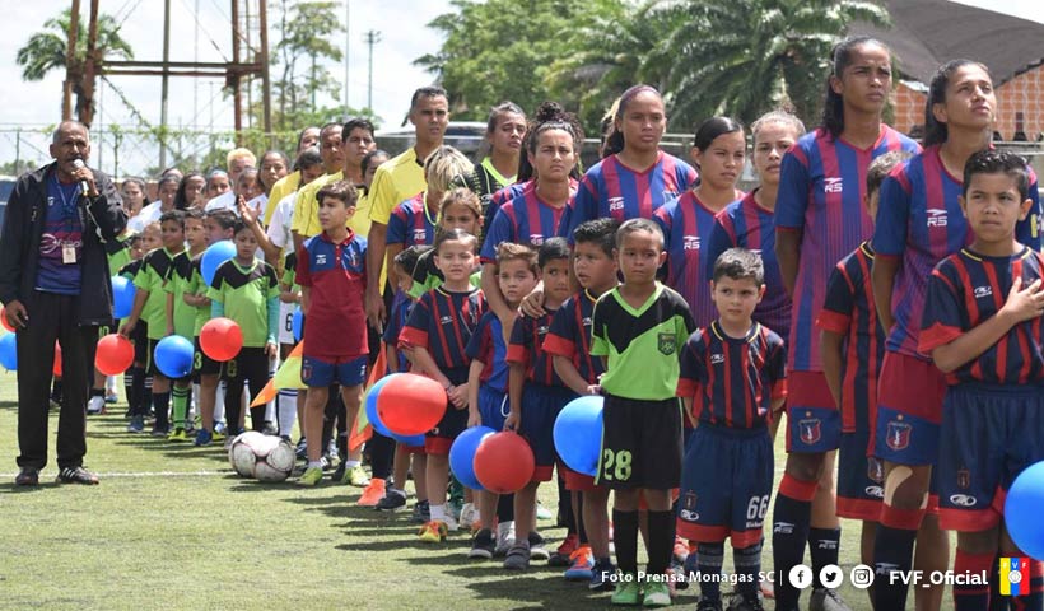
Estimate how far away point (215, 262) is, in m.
13.922
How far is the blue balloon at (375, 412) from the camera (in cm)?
918.0
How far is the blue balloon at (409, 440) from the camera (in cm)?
948.4
